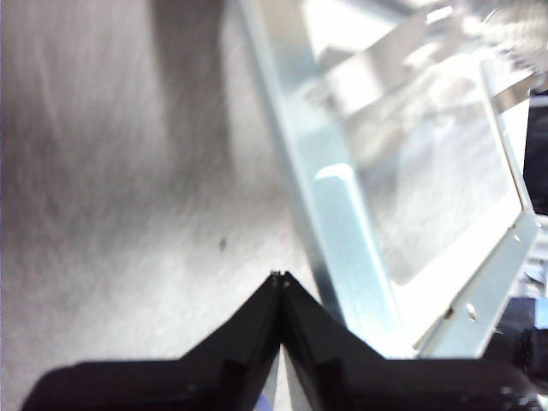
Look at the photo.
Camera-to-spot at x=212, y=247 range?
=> Looks like 174 mm.
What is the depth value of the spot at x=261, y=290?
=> The depth is 113 mm.
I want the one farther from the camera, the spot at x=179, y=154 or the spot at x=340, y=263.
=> It's the spot at x=340, y=263.
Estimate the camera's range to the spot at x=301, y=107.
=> I'd say 188 mm.
